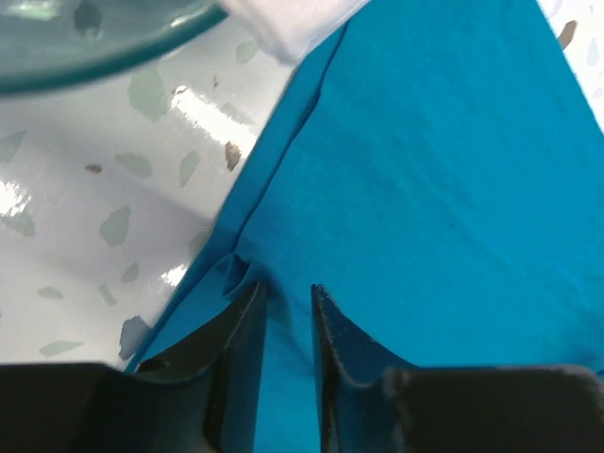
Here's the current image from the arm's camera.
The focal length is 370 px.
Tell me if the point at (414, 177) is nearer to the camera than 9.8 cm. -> No
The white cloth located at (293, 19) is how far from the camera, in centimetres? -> About 7.0 cm
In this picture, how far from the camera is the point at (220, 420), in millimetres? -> About 73 mm
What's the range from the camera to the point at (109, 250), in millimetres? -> About 145 mm
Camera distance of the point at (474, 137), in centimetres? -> About 21.4 cm
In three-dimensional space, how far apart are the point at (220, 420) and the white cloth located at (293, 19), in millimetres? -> About 80 mm
